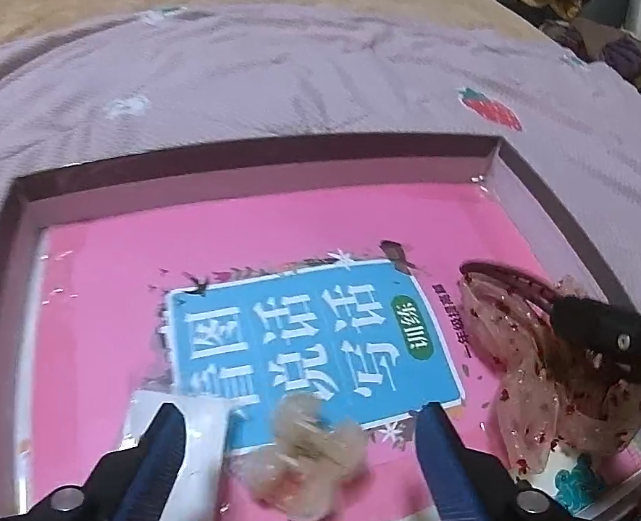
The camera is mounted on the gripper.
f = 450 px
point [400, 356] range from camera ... 19.5 cm
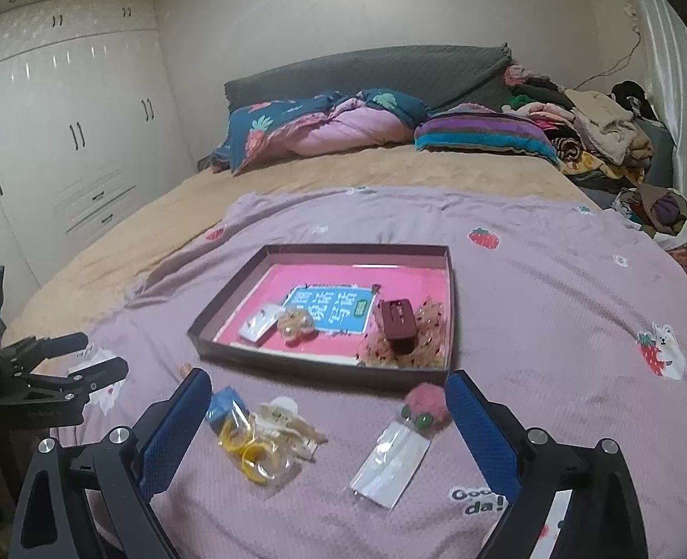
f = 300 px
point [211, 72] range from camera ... 202.3 cm
